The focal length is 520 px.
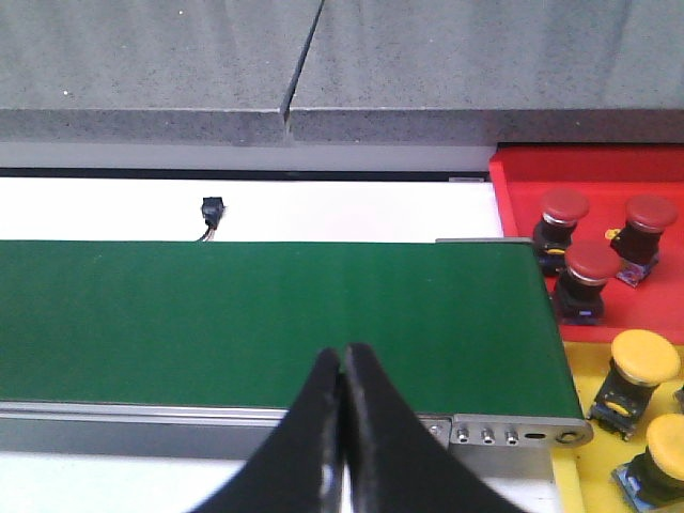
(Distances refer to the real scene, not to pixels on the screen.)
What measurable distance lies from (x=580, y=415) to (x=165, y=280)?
0.984 feet

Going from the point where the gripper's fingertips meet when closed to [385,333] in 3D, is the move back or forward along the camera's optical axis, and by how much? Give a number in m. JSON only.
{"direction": "forward", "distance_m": 0.242}

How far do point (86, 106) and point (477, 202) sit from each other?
1.404 ft

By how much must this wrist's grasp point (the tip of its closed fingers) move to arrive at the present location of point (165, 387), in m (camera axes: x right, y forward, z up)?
(-0.114, 0.222, -0.060)

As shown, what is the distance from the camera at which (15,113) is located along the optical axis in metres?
0.574

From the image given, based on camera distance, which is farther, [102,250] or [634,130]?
[634,130]

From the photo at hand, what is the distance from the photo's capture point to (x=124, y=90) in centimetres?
58.4

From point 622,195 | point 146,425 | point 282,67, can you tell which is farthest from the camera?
point 282,67

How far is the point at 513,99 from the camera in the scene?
0.525 meters

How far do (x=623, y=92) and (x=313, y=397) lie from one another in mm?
549

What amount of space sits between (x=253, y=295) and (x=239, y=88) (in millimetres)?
282

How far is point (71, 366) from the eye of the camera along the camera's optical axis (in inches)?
14.01

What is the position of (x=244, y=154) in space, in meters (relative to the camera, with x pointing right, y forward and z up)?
(-0.107, 0.597, 0.102)

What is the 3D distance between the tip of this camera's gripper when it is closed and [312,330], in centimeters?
24.9

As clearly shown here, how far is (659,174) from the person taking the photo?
556 mm

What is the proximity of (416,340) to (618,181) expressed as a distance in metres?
0.351

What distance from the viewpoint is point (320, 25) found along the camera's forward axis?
2.287 feet

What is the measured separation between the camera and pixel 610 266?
37.9cm

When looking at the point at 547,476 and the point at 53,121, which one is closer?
the point at 547,476

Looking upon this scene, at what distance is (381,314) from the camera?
0.371 meters

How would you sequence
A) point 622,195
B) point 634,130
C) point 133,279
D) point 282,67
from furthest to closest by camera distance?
point 282,67 > point 622,195 > point 634,130 > point 133,279

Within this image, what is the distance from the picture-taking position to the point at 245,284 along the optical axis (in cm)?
39.8

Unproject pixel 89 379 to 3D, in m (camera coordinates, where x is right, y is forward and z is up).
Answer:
(-0.163, 0.346, -0.089)

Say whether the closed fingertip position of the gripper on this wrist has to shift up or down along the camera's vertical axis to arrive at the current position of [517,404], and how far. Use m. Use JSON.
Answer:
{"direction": "down", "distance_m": 0.064}

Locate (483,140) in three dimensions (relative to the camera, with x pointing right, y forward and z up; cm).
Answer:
(14.9, 54.2, 10.6)

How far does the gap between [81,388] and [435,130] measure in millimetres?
390
